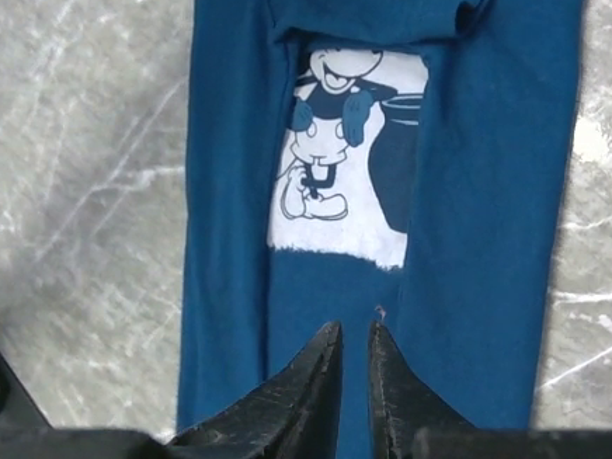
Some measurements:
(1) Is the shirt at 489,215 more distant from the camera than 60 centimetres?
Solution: Nope
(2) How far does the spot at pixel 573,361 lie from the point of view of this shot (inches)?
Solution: I'd say 10.0 inches.
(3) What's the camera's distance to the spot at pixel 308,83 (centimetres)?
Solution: The spot at pixel 308,83 sits about 34.2 centimetres away.
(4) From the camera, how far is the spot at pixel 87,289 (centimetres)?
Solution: Looks like 48.3 centimetres.
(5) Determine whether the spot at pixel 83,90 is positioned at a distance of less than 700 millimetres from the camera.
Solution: Yep
